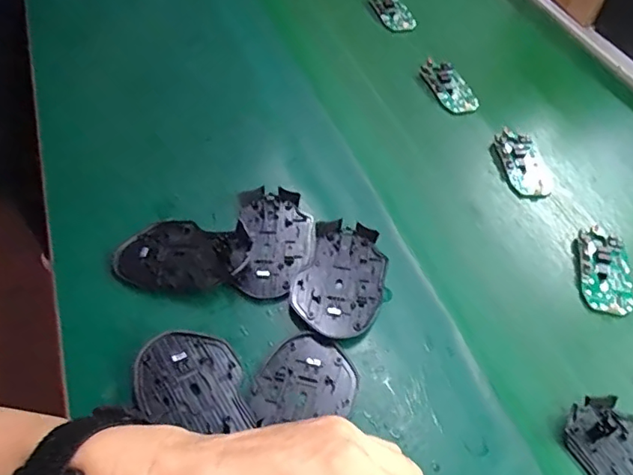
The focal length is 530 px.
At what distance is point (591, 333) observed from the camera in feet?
1.416

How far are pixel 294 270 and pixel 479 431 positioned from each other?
7.65 inches

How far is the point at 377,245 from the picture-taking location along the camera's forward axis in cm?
47.1

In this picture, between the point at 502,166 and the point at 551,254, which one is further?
the point at 502,166

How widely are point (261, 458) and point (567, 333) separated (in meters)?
0.316

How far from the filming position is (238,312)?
0.429m

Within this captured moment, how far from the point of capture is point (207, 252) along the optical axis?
1.475 ft

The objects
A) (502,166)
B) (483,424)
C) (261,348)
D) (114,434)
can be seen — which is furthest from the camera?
(502,166)

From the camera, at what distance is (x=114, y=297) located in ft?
1.446

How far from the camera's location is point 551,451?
361 millimetres

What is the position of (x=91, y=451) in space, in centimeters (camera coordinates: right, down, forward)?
(-9.4, 9.0, 22.0)

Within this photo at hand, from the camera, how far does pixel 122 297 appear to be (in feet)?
1.449

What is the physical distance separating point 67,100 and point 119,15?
134mm

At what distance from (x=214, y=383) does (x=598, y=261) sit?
35.4cm

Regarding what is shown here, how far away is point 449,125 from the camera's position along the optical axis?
609 mm

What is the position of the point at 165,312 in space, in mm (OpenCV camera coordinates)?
(-119, 60, 425)

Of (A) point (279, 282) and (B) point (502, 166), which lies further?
(B) point (502, 166)

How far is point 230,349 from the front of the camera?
40.7 cm

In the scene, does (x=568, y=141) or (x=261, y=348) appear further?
(x=568, y=141)

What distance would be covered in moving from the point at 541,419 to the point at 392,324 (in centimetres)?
13.0

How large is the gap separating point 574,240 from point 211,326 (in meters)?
0.345

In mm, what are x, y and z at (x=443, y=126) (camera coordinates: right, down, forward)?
(146, -124, 613)

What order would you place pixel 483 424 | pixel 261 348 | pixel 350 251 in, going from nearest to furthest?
pixel 483 424 → pixel 261 348 → pixel 350 251
